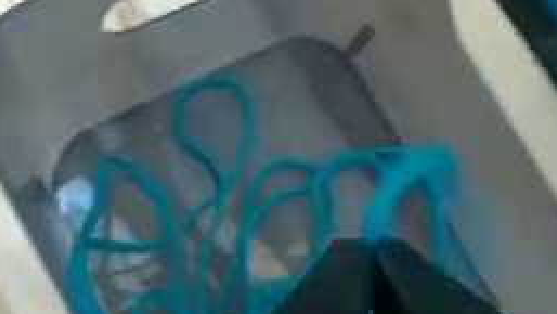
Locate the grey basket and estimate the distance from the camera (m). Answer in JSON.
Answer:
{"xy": [241, 37], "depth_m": 0.260}

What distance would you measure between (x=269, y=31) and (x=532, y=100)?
0.362ft

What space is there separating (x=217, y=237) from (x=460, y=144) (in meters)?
0.100

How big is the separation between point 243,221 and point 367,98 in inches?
2.64

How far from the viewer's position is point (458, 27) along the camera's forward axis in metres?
0.284

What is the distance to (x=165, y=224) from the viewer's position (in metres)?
0.235

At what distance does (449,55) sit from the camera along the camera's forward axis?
0.277 metres

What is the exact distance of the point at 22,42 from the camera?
0.169m

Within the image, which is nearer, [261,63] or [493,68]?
[261,63]

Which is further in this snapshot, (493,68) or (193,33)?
(493,68)

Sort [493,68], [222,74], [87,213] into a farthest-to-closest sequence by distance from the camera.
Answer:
[493,68], [222,74], [87,213]

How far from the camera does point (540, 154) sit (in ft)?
0.901

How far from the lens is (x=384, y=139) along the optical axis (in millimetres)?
260

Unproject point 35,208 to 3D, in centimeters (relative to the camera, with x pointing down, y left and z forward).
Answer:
(1.7, 7.7, 22.8)

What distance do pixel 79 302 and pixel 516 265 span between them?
15.4 cm

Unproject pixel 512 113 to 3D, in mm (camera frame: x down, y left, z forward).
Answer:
(-17, -94, 277)

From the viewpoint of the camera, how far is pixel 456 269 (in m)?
0.251

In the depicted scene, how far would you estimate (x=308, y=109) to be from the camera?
25.6cm
